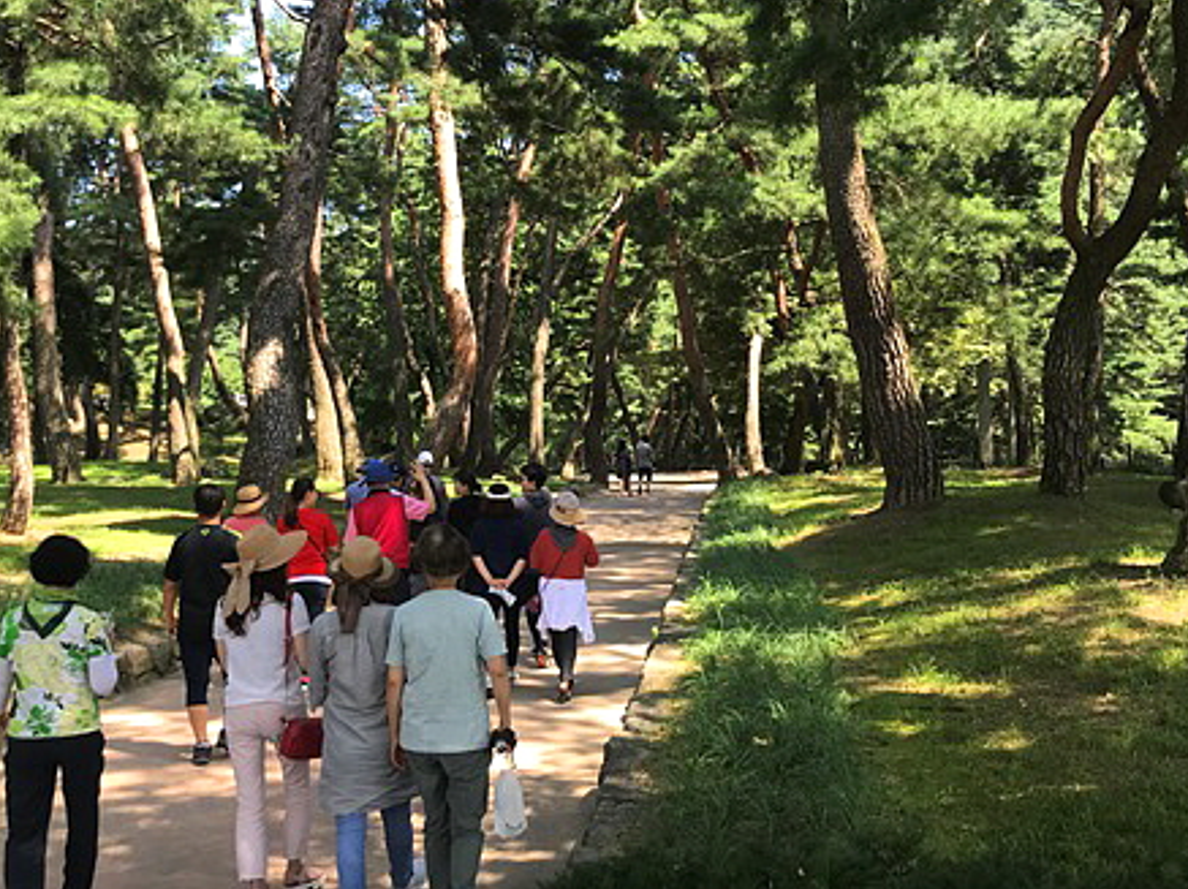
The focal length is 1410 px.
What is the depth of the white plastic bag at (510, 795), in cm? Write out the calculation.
Edge pixels: (508, 750), (511, 840)
Real size ≈ 34.2 cm
Size in the image = √((511 − 508)² + (840 − 750)²) = 90 px
Depth = focal length × real size ÷ size in the image = 1410 × 34.2 ÷ 90 = 535.8 cm
